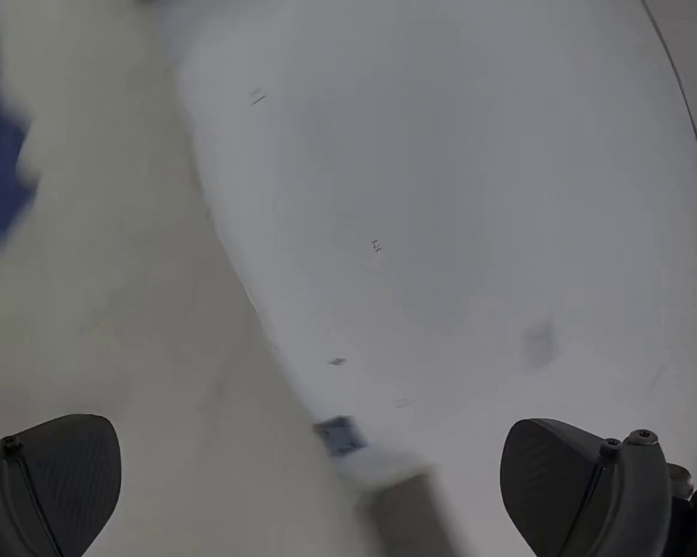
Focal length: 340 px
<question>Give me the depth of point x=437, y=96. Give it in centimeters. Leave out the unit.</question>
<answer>111.5</answer>
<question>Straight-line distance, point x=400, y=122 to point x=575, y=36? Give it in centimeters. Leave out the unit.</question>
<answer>106.2</answer>
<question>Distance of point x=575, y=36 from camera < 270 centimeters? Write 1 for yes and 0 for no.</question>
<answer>1</answer>
